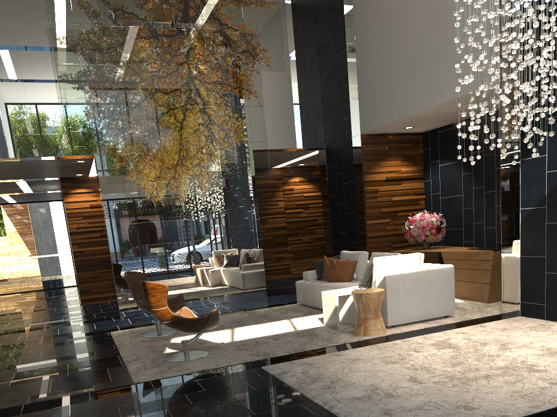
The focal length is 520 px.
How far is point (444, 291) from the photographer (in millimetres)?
6460

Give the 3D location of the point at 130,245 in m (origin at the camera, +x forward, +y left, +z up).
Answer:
(9.27, 2.61, -0.65)

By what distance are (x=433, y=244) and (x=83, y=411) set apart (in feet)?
24.1

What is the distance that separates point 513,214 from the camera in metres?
6.34

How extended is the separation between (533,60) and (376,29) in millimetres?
4462

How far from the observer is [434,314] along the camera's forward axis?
252 inches

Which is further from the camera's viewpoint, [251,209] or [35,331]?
[251,209]

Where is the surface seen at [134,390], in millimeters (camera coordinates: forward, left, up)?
(4542, 1335, -1645)

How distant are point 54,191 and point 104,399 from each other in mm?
11189

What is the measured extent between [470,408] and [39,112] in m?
8.12

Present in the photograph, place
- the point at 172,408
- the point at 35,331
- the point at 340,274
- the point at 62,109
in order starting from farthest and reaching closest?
the point at 62,109 → the point at 35,331 → the point at 340,274 → the point at 172,408

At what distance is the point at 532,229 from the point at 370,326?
2.20m

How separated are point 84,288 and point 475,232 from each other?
832cm

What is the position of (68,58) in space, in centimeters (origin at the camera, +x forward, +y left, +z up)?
(830, 305, 211)

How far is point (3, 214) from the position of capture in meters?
16.8

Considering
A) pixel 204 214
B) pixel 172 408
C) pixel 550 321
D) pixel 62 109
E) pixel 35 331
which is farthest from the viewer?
pixel 204 214

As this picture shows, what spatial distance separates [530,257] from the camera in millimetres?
6081

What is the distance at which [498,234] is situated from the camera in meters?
8.26

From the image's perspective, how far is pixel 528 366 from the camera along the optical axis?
13.7ft

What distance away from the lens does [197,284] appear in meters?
9.65

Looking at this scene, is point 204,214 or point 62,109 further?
point 204,214

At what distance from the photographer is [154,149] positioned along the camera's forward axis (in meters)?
8.65
